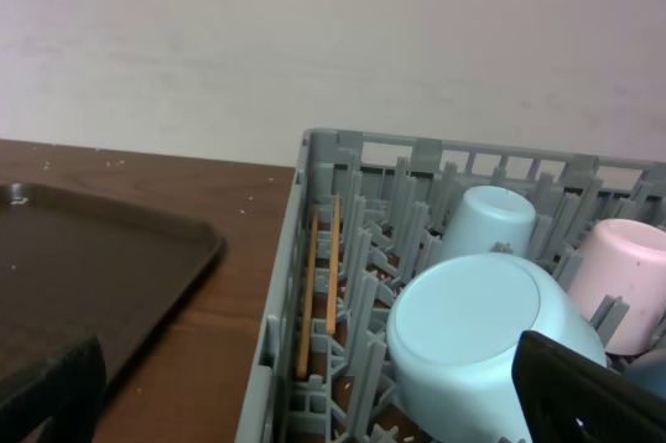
[request] How deep is the small pinkish cup at pixel (x=643, y=279) relative to the fingertips, in the gripper's pointing direction? I need it in centimeters.
[reply] 16.4
[request] Is the white bowl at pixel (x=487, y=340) on the left or right of the gripper as seen in the photo?
[reply] right
[request] lateral delta fingertips to the small pinkish cup at pixel (x=643, y=279)
I need it in centimeters. Use signs: + is right.
[reply] +23.0
[request] What left-right shift would put the TCP in line with the small light-blue cup at pixel (x=489, y=223)? I need it in centimeters. Use signs: + is right.
[reply] +13.7
